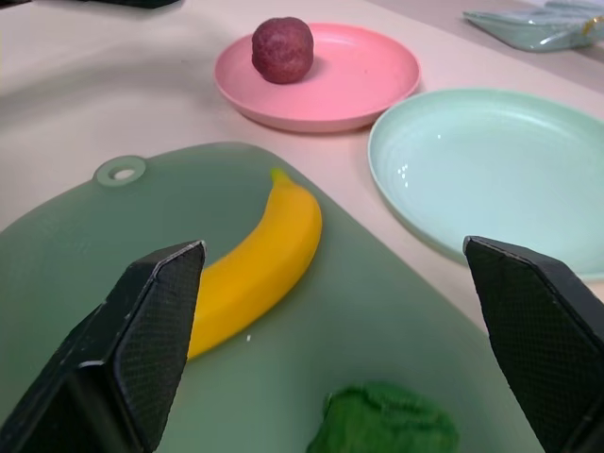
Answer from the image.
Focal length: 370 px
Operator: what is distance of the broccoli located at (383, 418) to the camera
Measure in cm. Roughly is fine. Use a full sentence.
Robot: In this image, the depth of the broccoli located at (383, 418) is roughly 12 centimeters.
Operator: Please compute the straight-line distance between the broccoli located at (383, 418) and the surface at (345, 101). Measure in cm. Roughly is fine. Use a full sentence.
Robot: The segment joining the broccoli located at (383, 418) and the surface at (345, 101) has a length of 28 centimeters.
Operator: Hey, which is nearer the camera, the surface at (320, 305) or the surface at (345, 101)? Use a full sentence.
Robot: For the surface at (320, 305) versus the surface at (345, 101), closer to the camera is the surface at (320, 305).
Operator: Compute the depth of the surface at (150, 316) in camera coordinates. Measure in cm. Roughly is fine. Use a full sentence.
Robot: Along the camera's viewing axis, the surface at (150, 316) is 7 centimeters out.
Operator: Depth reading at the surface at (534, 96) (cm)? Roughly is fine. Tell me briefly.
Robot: The surface at (534, 96) sits 31 centimeters from the camera.
